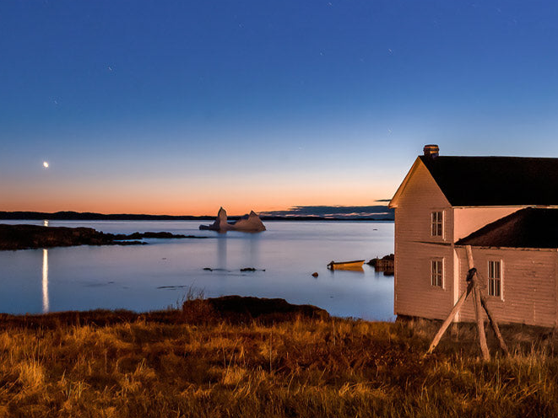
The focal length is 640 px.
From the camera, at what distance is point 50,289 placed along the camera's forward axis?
56545mm

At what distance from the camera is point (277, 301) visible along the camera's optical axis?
29.0 metres

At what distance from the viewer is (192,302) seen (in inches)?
933

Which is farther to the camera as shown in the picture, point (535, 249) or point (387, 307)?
point (387, 307)

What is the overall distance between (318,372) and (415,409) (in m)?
2.51

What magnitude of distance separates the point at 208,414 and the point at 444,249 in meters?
22.0

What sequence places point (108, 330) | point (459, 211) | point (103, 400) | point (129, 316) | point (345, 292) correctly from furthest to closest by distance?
point (345, 292) > point (459, 211) > point (129, 316) > point (108, 330) > point (103, 400)

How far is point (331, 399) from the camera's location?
829cm

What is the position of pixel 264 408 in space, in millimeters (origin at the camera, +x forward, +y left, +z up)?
(7966, 183, -2506)

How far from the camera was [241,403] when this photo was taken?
8.14 meters

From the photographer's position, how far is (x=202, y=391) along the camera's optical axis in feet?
28.5

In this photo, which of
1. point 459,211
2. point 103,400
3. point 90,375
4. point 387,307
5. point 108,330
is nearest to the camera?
point 103,400

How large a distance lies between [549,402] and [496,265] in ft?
59.7

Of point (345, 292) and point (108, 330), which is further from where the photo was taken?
point (345, 292)

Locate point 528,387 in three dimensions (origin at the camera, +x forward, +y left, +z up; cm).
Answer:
(923, -350, -252)

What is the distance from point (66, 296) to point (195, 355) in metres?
43.1

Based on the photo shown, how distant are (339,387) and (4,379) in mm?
5000

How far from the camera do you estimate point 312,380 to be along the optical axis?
9.75 meters

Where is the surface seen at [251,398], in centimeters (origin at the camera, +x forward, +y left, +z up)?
(831, 37, -248)

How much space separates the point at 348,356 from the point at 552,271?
15.1 m

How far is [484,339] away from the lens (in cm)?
1319

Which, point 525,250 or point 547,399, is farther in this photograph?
point 525,250

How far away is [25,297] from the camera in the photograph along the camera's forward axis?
51141 millimetres
